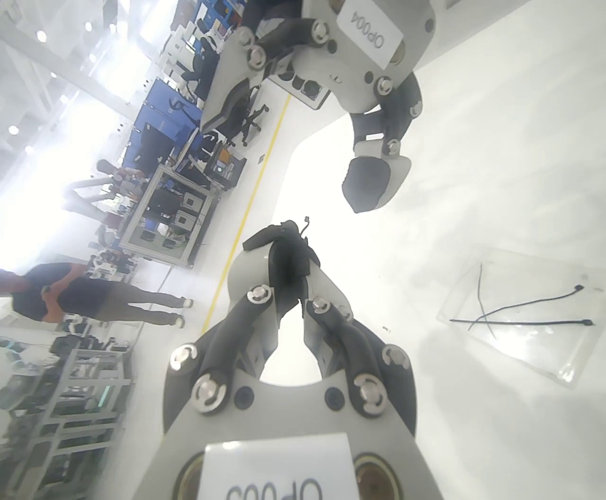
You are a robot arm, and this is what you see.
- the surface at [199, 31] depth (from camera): 12 ft
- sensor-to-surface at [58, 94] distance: 14 ft
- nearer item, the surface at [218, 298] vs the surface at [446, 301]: The surface at [446, 301]
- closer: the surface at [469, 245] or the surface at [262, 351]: The surface at [262, 351]
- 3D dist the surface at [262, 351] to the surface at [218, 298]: 8 ft
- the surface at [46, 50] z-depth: 12 ft
